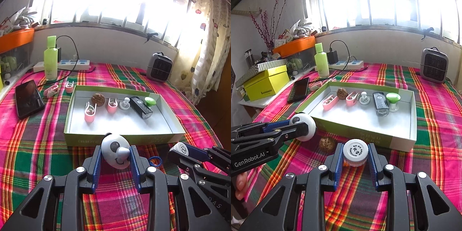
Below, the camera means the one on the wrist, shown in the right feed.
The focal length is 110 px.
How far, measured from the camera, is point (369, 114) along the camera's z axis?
23.4 cm

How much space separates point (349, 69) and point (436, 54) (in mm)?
380

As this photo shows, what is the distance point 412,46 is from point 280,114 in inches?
27.04

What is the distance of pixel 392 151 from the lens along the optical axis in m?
0.163

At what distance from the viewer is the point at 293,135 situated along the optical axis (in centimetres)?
12.3

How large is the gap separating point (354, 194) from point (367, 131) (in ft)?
0.313

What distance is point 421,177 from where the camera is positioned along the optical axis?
5.4 cm

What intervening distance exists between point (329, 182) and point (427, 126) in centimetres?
21.6

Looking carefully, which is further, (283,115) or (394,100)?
(283,115)

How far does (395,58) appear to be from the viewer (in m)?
0.517

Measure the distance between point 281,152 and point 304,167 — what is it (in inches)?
2.76

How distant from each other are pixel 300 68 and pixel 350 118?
0.540 meters

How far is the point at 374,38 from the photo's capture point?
0.491m

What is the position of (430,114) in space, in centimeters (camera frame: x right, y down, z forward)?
(19.6, -0.3, 20.2)

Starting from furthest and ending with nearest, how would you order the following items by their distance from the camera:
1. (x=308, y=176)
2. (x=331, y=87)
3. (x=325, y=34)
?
1. (x=325, y=34)
2. (x=331, y=87)
3. (x=308, y=176)

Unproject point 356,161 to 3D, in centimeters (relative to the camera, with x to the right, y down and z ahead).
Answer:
(0.9, 4.4, 9.9)

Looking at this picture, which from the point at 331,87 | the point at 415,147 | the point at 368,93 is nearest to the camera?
the point at 415,147

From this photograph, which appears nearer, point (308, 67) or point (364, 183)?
point (364, 183)

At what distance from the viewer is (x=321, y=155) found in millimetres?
179

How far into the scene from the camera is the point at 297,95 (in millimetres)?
345

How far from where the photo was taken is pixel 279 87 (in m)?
0.456

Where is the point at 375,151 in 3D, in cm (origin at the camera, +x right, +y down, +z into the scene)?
(2.8, 3.4, 9.9)
